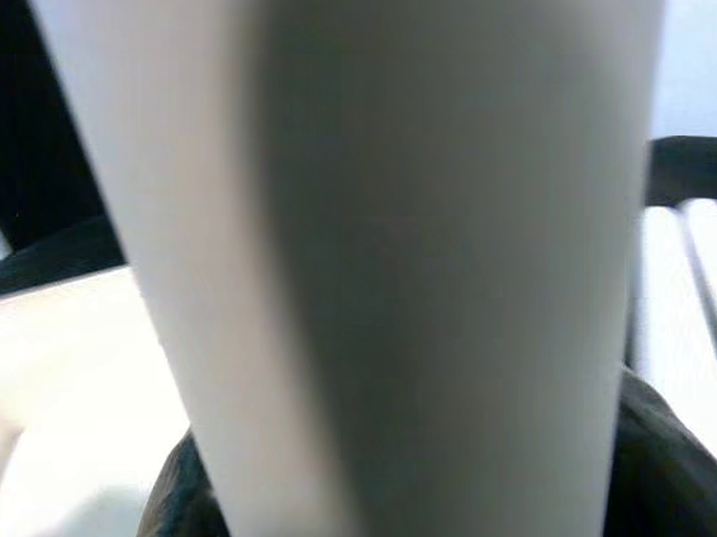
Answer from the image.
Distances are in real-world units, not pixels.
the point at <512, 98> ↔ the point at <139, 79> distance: 31 mm
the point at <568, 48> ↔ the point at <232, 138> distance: 29 mm
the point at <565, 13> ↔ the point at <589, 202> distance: 17 mm
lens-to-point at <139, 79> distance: 42 mm
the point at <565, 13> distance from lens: 42 mm
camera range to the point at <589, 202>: 49 mm
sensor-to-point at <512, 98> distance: 43 mm
